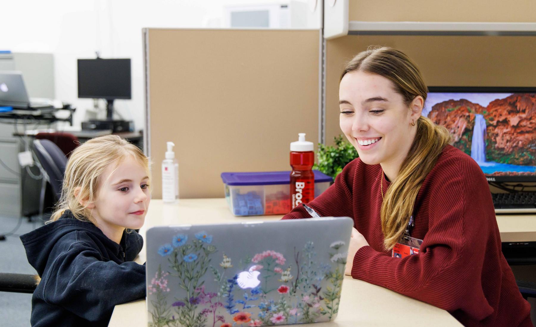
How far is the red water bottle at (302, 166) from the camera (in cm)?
147.3
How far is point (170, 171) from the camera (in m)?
1.66
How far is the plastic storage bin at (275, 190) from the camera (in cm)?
152.2
